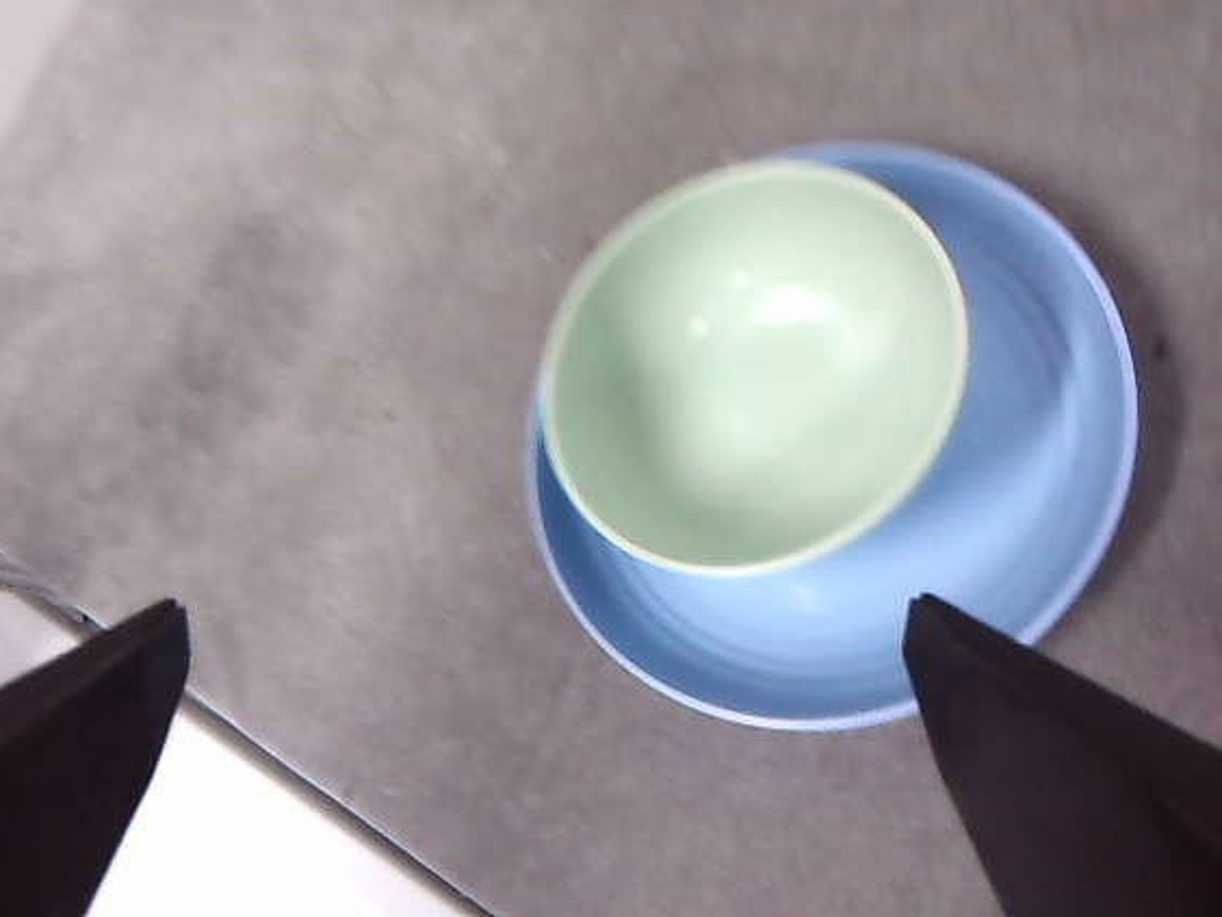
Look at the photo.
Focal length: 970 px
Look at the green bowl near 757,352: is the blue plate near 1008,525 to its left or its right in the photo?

right

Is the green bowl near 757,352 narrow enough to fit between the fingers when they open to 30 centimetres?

Yes.

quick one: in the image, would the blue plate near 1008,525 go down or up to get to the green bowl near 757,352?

up

